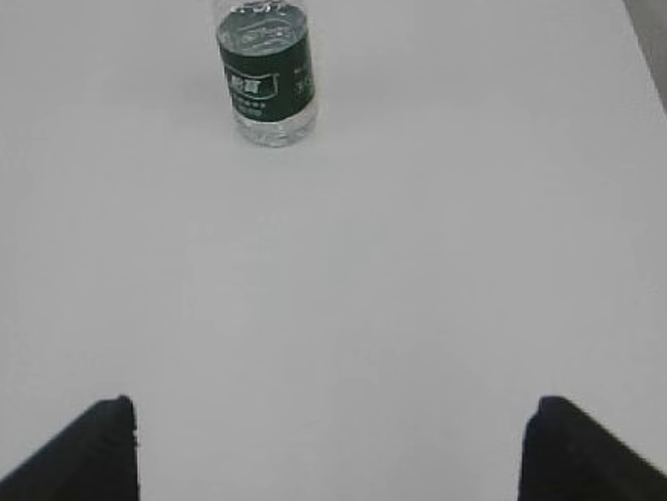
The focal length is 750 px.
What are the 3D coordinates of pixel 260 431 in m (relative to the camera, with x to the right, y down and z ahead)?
(-0.038, 0.093, 0.383)

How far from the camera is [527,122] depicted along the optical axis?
0.52m

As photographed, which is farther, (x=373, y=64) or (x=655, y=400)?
(x=373, y=64)

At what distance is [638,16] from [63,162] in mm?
586

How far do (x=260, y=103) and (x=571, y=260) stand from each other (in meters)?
0.22

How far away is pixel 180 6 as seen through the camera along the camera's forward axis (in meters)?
0.62

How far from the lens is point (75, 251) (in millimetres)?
463

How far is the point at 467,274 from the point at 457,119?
13.5 centimetres

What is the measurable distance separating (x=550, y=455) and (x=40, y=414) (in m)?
0.35

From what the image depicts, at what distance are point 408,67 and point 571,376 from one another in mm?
273

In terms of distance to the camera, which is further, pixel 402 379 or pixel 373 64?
pixel 373 64

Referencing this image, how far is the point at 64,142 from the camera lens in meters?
0.52

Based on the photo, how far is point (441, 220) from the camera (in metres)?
0.47

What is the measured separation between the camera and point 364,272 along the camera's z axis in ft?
1.46

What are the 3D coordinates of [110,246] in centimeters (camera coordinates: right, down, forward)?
(-13.8, -0.2, 46.5)

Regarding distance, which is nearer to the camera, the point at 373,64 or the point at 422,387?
the point at 422,387

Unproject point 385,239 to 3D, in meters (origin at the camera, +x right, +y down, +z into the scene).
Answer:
(0.032, -0.007, 0.461)

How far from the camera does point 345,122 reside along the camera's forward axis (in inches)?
20.82

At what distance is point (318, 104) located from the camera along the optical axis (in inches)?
21.35

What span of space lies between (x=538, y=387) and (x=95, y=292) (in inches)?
10.13

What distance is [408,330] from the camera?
0.42 metres
